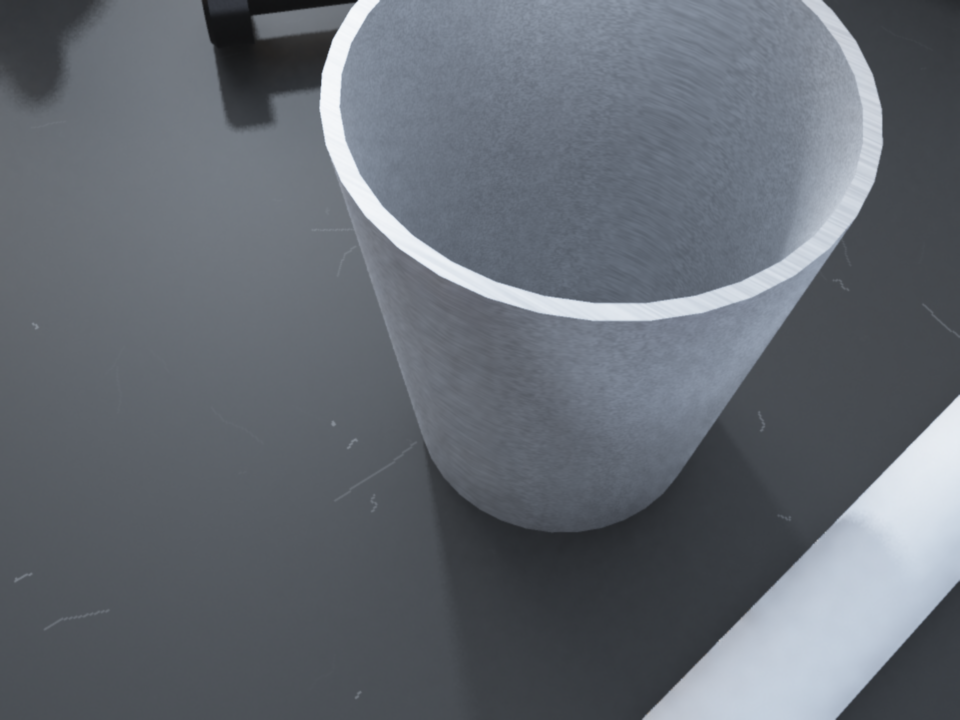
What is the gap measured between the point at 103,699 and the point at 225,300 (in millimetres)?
98

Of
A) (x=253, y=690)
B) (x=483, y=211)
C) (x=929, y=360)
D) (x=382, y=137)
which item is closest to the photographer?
(x=382, y=137)

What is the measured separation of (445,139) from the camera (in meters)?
0.25

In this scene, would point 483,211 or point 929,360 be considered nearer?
point 483,211

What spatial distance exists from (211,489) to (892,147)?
0.648 ft

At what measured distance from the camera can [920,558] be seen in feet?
0.78

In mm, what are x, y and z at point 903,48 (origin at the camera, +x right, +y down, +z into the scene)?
(120, -88, 350)

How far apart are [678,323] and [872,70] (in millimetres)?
200

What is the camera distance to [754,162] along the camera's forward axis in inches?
9.35

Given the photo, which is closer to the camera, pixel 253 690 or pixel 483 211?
pixel 253 690

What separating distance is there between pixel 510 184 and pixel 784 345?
7.9 centimetres

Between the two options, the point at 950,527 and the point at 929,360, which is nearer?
the point at 950,527

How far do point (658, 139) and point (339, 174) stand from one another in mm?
89

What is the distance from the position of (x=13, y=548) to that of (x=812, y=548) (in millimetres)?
166

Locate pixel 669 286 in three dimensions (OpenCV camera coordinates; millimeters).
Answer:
(42, -16, 277)

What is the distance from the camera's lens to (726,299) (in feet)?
0.58

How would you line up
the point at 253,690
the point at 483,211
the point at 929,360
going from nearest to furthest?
the point at 253,690 < the point at 483,211 < the point at 929,360

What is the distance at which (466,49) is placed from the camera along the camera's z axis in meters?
0.23

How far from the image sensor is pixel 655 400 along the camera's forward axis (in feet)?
0.67

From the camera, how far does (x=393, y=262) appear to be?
19.0 centimetres

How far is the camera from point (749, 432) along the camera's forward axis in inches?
11.08

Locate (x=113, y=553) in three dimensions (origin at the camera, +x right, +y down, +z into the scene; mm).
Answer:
(-78, 41, 263)

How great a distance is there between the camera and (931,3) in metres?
0.36
